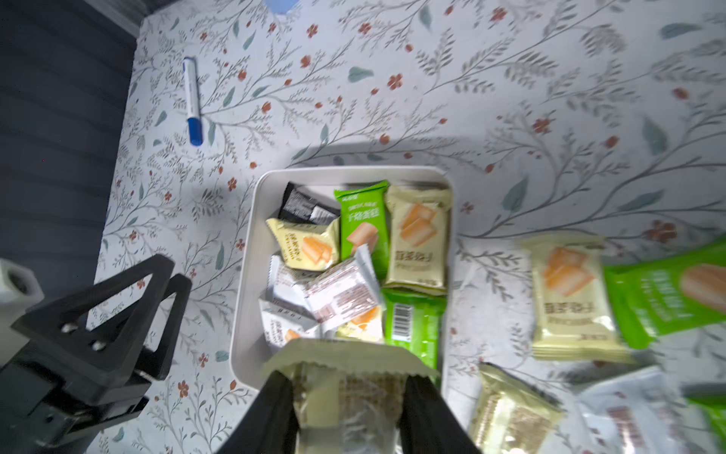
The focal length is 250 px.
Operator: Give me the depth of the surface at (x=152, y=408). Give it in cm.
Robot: 33.6
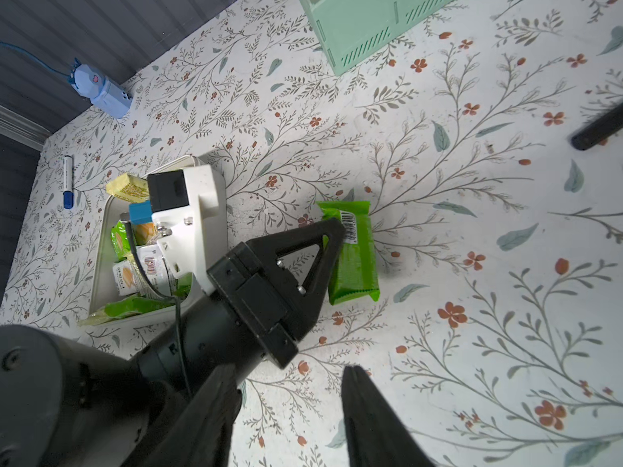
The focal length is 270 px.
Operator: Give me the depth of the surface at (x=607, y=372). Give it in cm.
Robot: 19.9
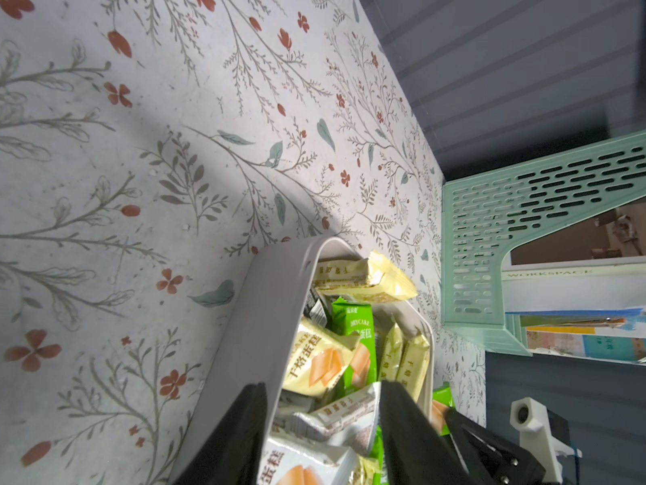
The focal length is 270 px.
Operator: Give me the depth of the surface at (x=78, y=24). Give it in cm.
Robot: 12.7
